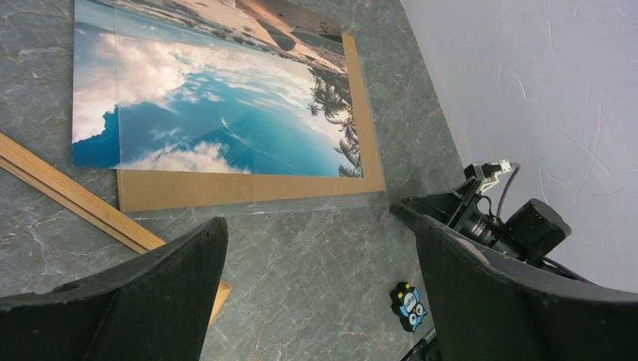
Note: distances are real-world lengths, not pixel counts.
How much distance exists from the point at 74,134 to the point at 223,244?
27.1 centimetres

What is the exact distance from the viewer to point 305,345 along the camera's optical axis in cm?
42.1

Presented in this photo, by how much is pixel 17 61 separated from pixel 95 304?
37.0cm

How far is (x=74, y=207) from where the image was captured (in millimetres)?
300

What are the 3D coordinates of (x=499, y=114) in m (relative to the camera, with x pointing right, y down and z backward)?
(0.399, -0.153, -0.737)

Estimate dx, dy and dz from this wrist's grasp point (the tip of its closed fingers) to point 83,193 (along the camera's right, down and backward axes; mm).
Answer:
(-221, -7, -148)

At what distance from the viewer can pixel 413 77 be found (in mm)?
740

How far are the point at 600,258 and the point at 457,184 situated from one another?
31.4 centimetres

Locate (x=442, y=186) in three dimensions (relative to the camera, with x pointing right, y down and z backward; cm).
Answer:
(25.7, 1.0, -71.0)

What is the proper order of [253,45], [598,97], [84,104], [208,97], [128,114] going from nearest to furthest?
[84,104]
[128,114]
[208,97]
[253,45]
[598,97]

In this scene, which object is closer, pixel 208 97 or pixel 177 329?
pixel 177 329

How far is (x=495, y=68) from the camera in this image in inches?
28.30

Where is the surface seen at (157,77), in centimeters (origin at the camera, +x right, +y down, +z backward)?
(-19.5, -12.2, -37.7)

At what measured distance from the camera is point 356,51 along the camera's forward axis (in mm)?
625

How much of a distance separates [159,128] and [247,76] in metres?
0.15

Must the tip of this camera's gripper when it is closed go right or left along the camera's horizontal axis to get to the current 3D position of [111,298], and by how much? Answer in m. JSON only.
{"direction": "left", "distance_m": 0.043}

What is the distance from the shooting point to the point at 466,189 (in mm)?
503

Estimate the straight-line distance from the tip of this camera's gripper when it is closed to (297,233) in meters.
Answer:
0.31

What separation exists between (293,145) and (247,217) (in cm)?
12.9

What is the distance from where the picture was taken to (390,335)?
515 mm

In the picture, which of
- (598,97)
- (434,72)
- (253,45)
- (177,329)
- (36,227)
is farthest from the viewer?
(434,72)

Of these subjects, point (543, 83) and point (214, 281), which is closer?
point (214, 281)

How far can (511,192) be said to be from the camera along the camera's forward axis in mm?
758

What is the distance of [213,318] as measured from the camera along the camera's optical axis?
1.181 ft

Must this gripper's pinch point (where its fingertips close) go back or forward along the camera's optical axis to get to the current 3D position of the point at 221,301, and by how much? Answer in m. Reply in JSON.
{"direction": "forward", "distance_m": 0.200}

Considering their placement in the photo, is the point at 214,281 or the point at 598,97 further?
the point at 598,97

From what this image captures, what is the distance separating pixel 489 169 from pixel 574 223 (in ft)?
1.04
